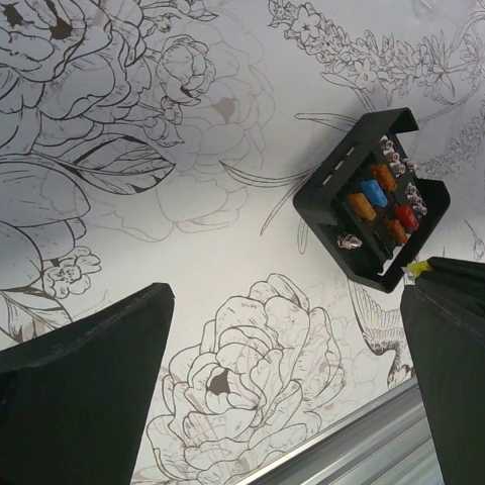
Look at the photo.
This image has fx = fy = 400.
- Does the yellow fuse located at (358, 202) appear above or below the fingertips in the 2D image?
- Above.
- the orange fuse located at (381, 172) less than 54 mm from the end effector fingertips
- No.
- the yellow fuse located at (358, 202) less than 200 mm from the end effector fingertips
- Yes.
